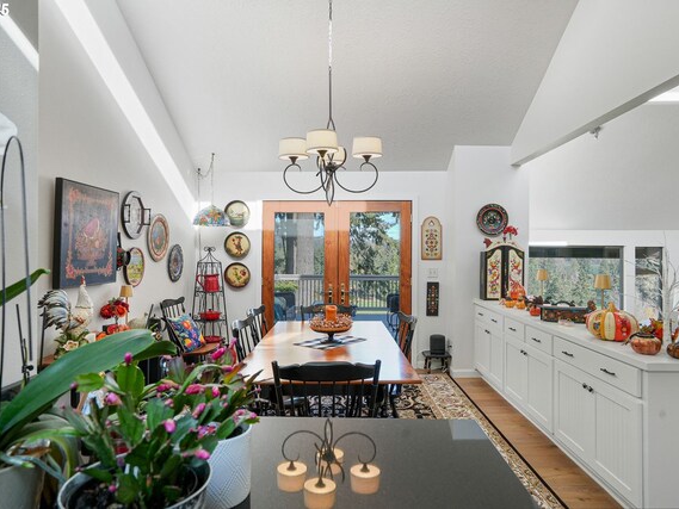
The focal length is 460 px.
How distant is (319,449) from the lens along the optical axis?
1.14m

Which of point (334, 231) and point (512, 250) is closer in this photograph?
point (512, 250)

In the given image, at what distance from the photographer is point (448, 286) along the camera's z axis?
5783 millimetres

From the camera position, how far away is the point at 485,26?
375 cm

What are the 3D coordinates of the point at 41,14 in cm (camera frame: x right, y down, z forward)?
(-178, -143, 270)

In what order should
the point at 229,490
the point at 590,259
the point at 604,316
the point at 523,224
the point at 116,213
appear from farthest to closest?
the point at 590,259
the point at 523,224
the point at 116,213
the point at 604,316
the point at 229,490

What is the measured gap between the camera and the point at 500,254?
5.01 meters

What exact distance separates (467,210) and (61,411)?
4.99 m

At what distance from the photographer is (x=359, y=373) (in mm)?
2143

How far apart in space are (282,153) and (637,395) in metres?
2.44

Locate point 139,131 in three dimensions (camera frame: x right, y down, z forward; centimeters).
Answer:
(-181, -111, 410)

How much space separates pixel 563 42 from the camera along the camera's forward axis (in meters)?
3.85

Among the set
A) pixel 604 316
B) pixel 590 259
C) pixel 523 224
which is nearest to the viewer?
pixel 604 316

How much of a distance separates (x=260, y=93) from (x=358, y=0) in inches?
54.8

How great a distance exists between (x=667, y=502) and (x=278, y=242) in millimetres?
4652

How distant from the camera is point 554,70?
404cm

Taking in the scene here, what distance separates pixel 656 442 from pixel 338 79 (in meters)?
3.66

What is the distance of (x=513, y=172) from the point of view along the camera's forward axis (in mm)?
5287

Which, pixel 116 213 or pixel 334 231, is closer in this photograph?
pixel 116 213

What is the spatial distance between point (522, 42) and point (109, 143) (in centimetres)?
351

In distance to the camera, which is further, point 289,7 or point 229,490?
point 289,7

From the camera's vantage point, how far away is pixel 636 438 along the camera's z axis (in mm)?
2346

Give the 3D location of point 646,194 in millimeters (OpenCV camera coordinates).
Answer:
(3670, -714, 5474)
